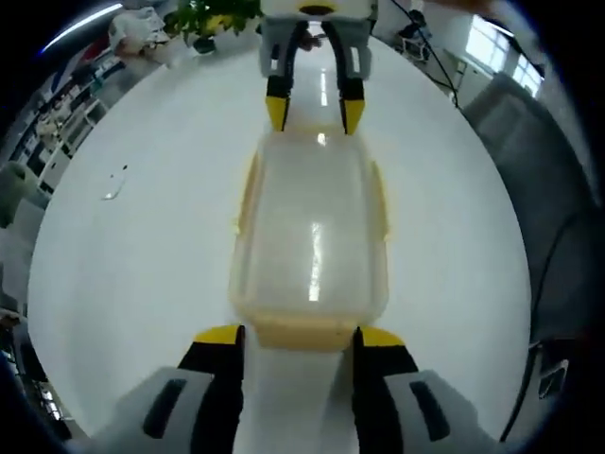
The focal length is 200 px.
Comparing how far the point at (302, 67) and the point at (195, 298) are from the camera, the farther is the point at (302, 67).
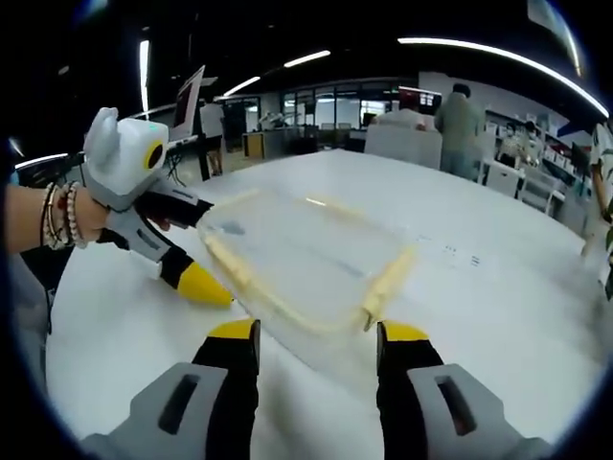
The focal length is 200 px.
Comparing how far the point at (425, 231) and the point at (403, 148) are from the camera, the farther is the point at (403, 148).
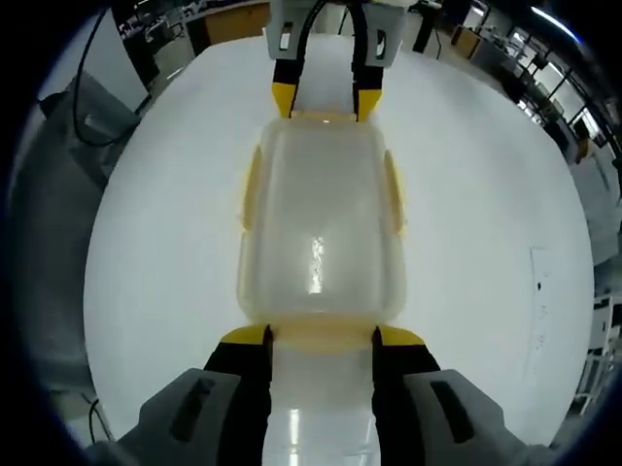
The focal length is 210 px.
Comparing how far the point at (304, 348) and the point at (421, 288) are from the camera, the farther is the point at (421, 288).
